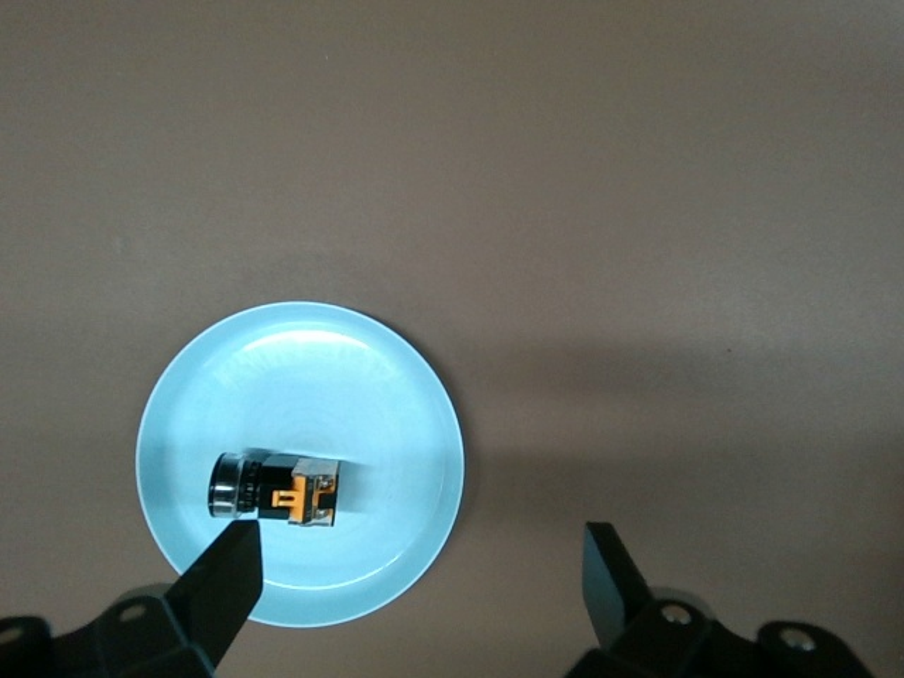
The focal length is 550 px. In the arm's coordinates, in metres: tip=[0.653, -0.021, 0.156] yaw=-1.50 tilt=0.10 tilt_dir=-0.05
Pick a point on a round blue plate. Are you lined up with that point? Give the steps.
Round blue plate: at (355, 383)
Going straight down, the gripper lands at: (436, 455)
Error right in the picture ≈ -0.047 m
Error up in the picture ≈ 0.042 m
Picture right, in the arm's axes = (cos(yaw), sin(yaw)) = (cos(-1.50), sin(-1.50)) = (0.071, -0.997)
Picture up, in the arm's axes = (-sin(yaw), cos(yaw)) = (0.997, 0.071)
Move = error right × picture right + error up × picture up = -0.047 × (0.071, -0.997) + 0.042 × (0.997, 0.071) = (0.039, 0.050) m
New position = tip + move = (0.653, -0.021) + (0.039, 0.050) = (0.692, 0.029) m
Length of the move = √(0.039² + 0.050²) = 0.063 m
Lined up (within 0.02 m)? 0.063 ≥ 0.02, so no
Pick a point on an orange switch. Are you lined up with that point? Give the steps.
Orange switch: at (278, 489)
Going straight down, the gripper lands at: (436, 455)
Error right in the picture ≈ -0.083 m
Error up in the picture ≈ -0.011 m
Picture right, in the arm's axes = (cos(yaw), sin(yaw)) = (cos(-1.50), sin(-1.50)) = (0.071, -0.997)
Picture up, in the arm's axes = (-sin(yaw), cos(yaw)) = (0.997, 0.071)
Move = error right × picture right + error up × picture up = -0.083 × (0.071, -0.997) + (-0.011) × (0.997, 0.071) = (-0.017, 0.082) m
New position = tip + move = (0.653, -0.021) + (-0.017, 0.082) = (0.636, 0.061) m
Length of the move = √((-0.017)² + 0.082²) = 0.084 m
Lined up (within 0.02 m)? 0.084 ≥ 0.02, so no
